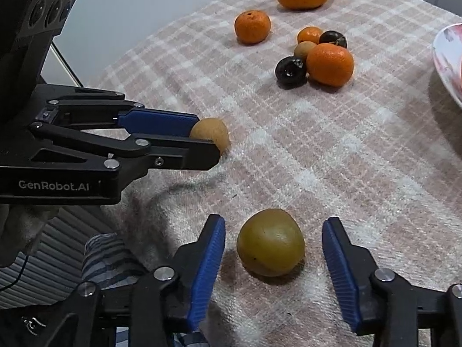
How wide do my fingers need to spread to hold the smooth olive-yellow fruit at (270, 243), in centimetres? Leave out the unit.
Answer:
3.2
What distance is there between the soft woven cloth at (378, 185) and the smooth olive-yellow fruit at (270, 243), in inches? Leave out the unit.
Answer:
3.0
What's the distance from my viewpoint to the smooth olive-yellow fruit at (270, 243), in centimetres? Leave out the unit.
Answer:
11.5
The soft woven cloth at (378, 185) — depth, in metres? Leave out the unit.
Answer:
0.150
